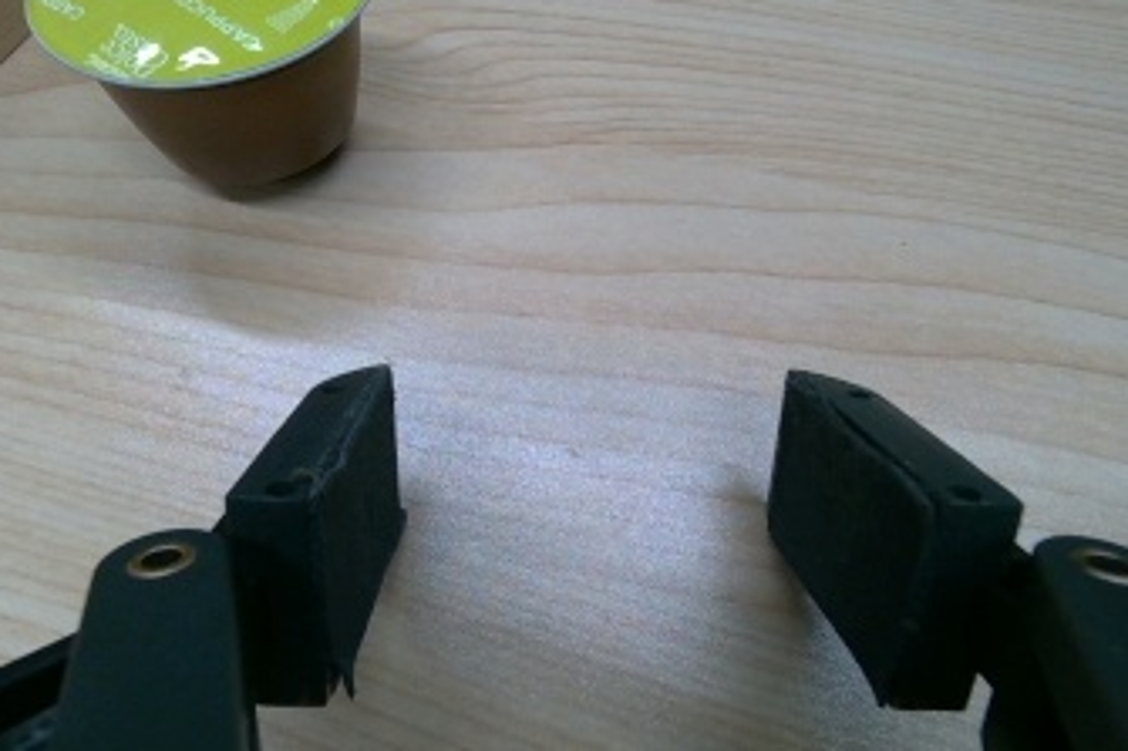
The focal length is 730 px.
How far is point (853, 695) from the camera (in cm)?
9.5
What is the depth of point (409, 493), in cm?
10.9
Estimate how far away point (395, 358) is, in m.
0.120
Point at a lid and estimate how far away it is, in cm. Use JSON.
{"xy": [170, 42], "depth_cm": 10.5}
